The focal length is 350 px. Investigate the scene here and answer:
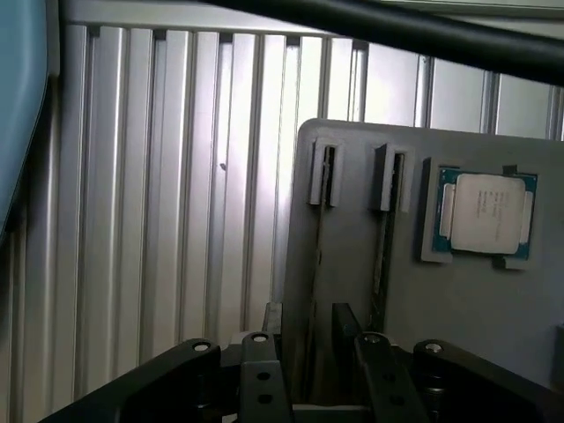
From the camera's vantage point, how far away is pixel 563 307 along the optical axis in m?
0.201

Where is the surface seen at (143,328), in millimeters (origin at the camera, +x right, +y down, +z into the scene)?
(-85, 69, 212)

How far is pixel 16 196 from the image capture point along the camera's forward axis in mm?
211

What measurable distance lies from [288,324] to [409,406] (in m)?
0.136

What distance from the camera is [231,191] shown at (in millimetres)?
209

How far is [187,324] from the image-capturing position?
0.212 m

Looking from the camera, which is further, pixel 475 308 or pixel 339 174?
pixel 475 308

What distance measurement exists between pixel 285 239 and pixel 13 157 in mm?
151

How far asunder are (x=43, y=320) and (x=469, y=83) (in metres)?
0.297

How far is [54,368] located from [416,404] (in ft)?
0.745

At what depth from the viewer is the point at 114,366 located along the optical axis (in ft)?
0.698

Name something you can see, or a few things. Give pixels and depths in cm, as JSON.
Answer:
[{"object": "silver-lidded processor chip", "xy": [486, 214], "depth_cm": 18.6}, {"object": "ram", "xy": [315, 264], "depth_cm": 20.3}]

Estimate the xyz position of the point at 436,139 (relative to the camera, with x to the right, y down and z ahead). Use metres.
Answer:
(0.090, -0.044, 0.200)

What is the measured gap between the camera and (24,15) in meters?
0.170

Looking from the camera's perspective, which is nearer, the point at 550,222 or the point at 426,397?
the point at 426,397

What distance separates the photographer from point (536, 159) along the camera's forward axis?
7.85 inches

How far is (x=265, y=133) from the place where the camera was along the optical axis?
0.208 m

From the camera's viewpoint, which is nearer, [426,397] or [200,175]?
[426,397]
